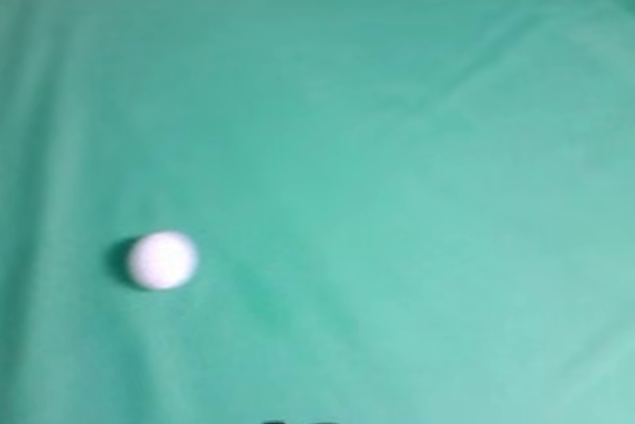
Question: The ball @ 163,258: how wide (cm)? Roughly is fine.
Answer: 5 cm.

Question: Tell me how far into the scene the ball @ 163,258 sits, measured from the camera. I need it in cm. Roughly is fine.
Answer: 47 cm.

